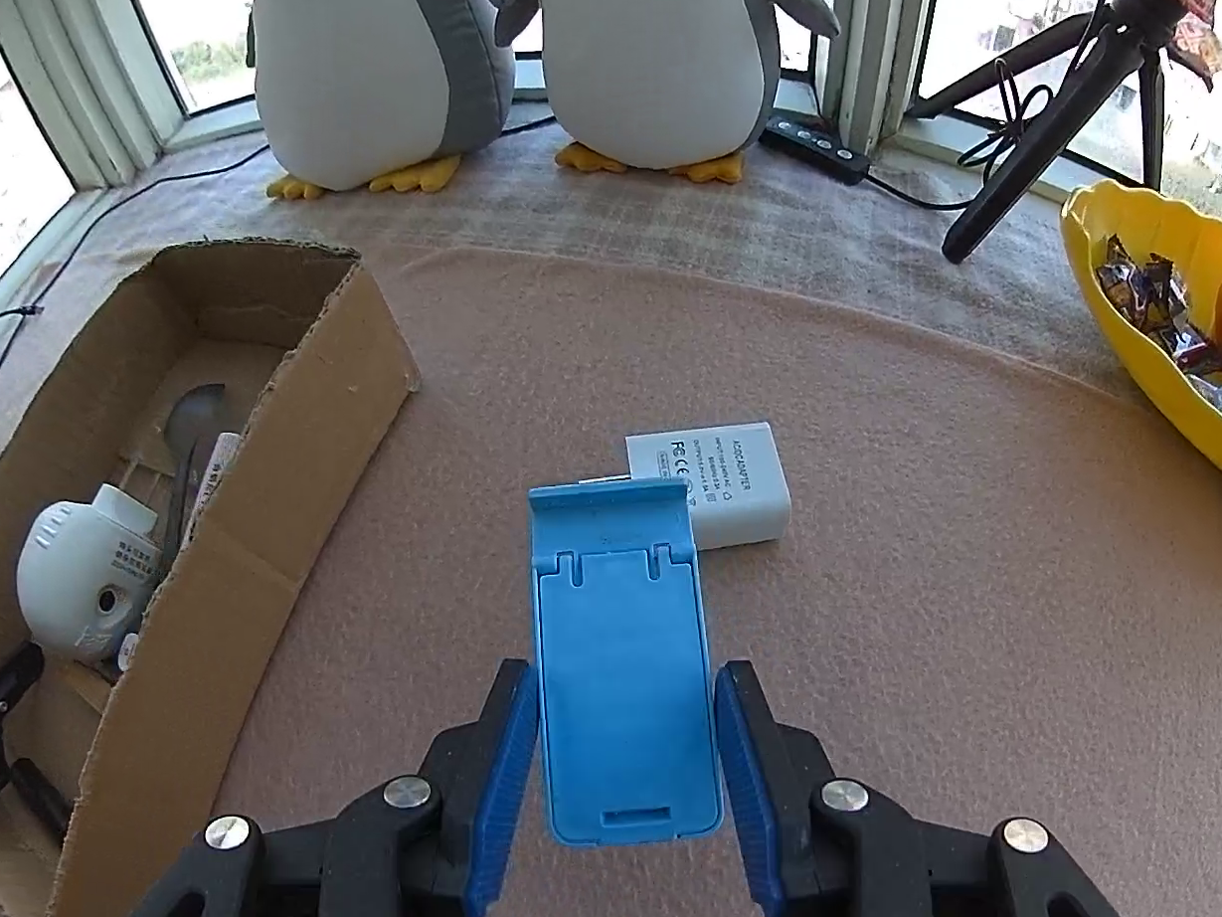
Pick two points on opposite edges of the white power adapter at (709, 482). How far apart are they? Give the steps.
Physical size ≈ 3.7 cm
Edges: (703, 428), (717, 547)
Size in the image = √((717 - 703)² + (547 - 428)²) = 120 px
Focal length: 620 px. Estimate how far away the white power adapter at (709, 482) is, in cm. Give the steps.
Distance = focal length · physical size / size in the image = 620 · 3.7 / 120 = 19.1 cm
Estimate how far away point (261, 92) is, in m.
0.269
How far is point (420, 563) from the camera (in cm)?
20.0
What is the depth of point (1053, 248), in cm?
26.7
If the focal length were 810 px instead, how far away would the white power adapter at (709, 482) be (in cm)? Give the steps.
Distance = focal length · physical size / size in the image = 810 · 3.7 / 120 = 25.0 cm
